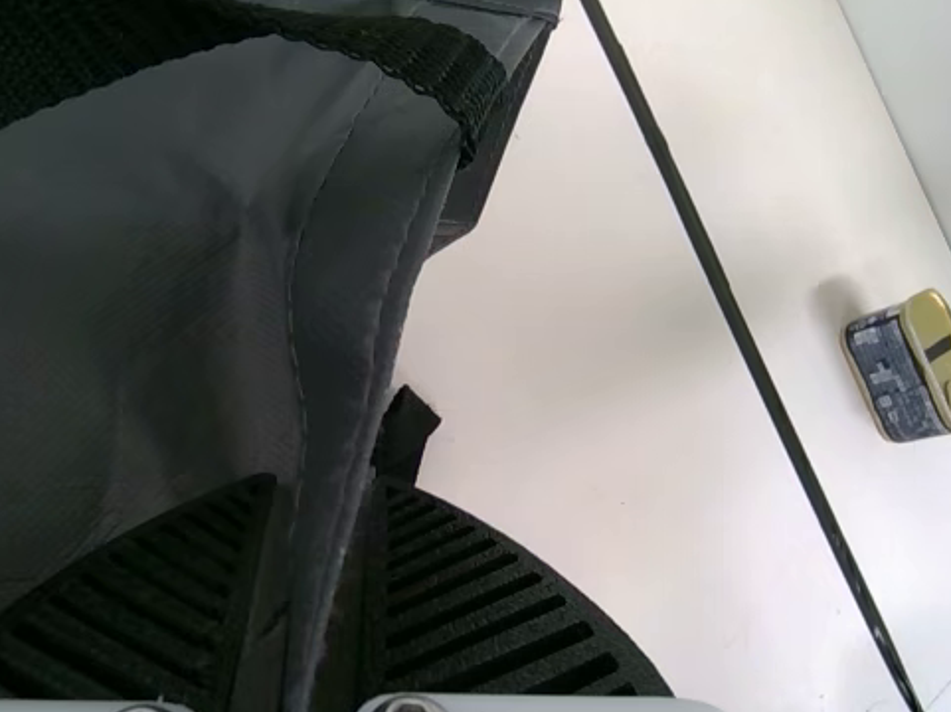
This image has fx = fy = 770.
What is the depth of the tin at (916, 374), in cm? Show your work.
Physical size ≈ 8.9 cm
Opposite edges: (889, 309), (942, 433)
Size in the image = √((942 - 889)² + (433 - 309)²) = 135 px
Distance from the camera = focal length × physical size / size in the image = 770 × 8.9 / 135 = 50.8 cm
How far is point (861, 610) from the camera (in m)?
0.492
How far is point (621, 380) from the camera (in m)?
0.434
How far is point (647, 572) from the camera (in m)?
0.413
